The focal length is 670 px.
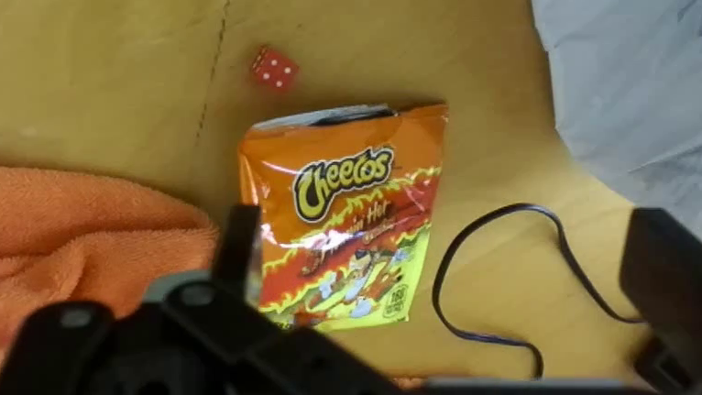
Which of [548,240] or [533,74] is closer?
[533,74]

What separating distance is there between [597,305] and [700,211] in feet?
0.486

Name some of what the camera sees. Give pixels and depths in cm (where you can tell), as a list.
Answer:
- orange packet [347,219]: 32.1 cm
- red die [274,69]: 29.5 cm
- black cord [437,288]

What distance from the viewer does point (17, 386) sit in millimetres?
91

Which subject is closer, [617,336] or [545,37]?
[545,37]

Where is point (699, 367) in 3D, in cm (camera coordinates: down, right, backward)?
(3.3, 6.7, -13.5)

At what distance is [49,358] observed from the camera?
3.78 inches

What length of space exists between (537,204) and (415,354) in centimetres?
11.6

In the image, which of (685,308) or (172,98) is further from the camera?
(172,98)

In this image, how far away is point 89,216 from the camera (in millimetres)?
295

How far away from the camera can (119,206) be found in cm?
29.8

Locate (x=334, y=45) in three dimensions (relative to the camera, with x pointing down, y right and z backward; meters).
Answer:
(-0.072, -0.008, -0.314)

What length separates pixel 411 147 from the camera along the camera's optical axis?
0.338 m

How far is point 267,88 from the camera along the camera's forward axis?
1.021 feet

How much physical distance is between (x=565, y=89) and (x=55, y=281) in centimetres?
26.6

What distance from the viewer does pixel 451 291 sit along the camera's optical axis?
0.406m

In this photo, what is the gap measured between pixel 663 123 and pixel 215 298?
0.315 metres

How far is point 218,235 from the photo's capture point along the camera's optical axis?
0.304 metres
